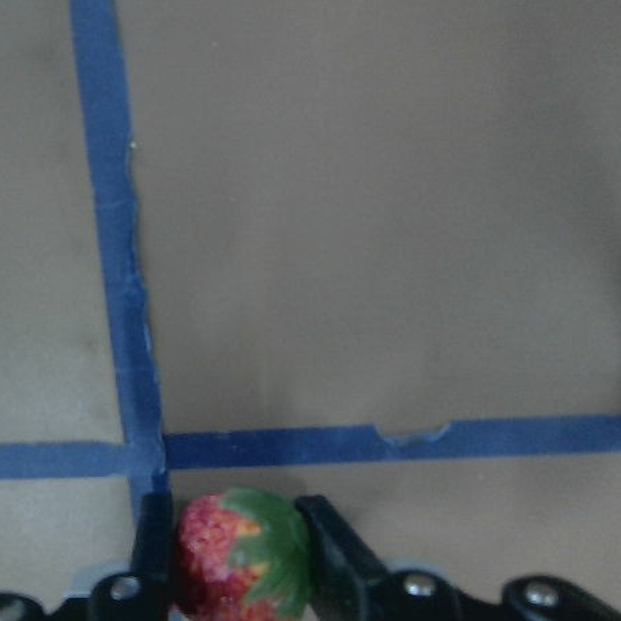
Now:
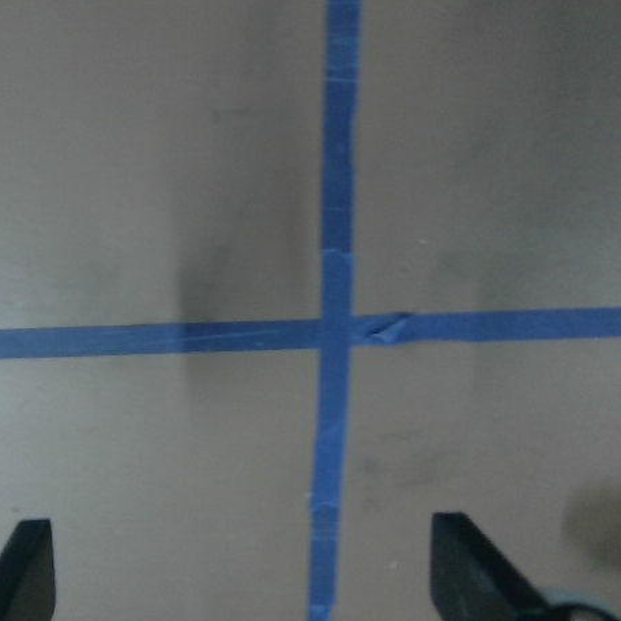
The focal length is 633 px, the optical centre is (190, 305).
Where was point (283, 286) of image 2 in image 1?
out of view
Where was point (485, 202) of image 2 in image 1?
out of view
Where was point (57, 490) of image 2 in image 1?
out of view
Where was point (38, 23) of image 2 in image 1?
out of view
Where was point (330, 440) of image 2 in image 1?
out of view
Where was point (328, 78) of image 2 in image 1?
out of view
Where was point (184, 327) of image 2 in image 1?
out of view
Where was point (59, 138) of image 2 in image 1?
out of view
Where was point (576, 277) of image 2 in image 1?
out of view
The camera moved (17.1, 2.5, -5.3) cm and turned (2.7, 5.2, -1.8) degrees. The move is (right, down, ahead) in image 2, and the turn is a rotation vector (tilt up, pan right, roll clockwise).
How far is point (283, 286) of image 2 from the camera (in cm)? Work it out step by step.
Match in image 1: out of view, so can't triangulate
Estimated depth ~ 19.8 cm
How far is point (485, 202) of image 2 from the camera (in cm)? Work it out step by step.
Match in image 1: out of view, so can't triangulate
Estimated depth ~ 19.2 cm
